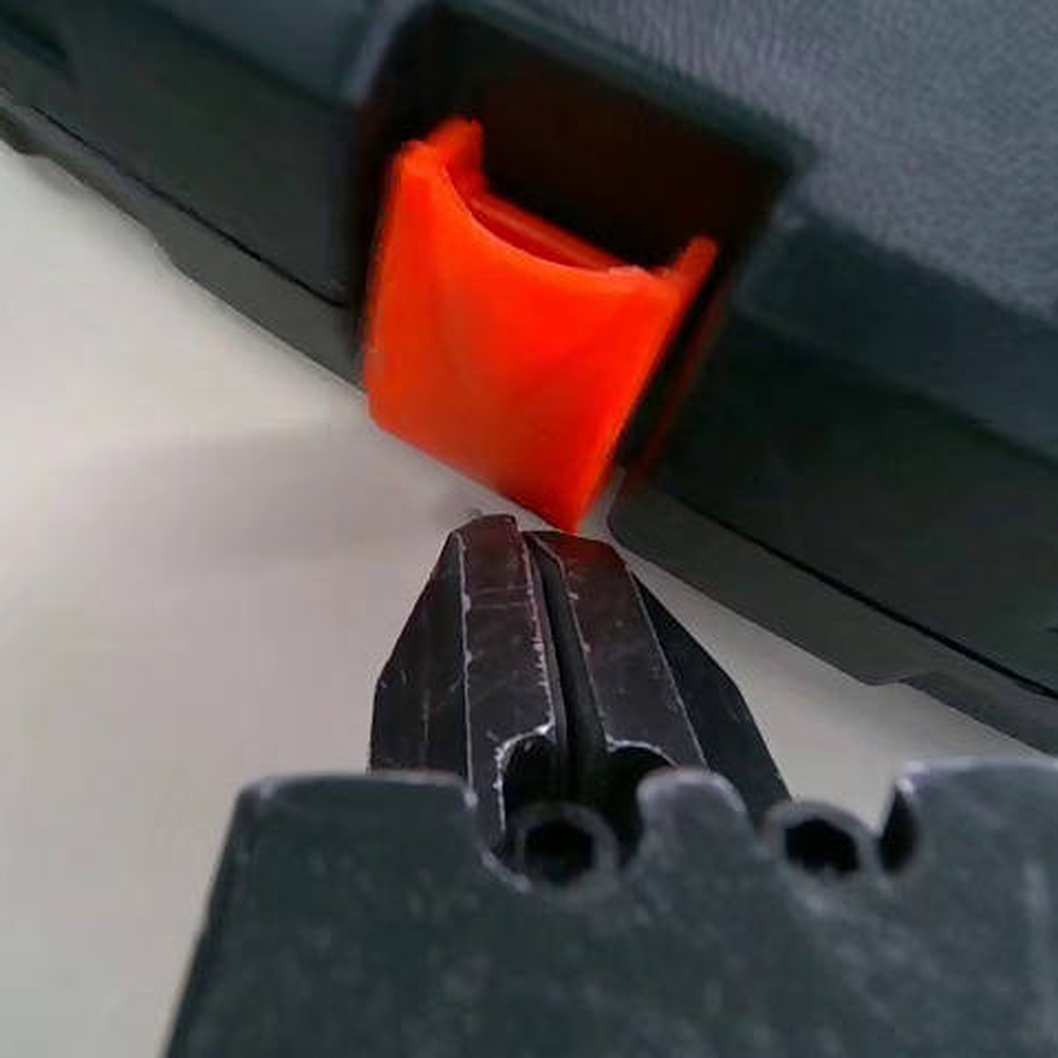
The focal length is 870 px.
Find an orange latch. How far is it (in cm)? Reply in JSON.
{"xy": [512, 347], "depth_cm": 7.6}
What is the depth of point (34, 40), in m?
0.088
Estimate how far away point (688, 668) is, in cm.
7.0
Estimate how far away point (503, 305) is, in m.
0.073
